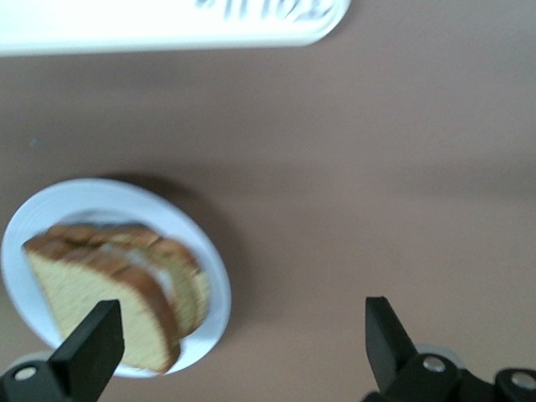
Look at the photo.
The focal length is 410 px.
Operator check: the pale round plate at <96, 201> left or right of TCP? -> left
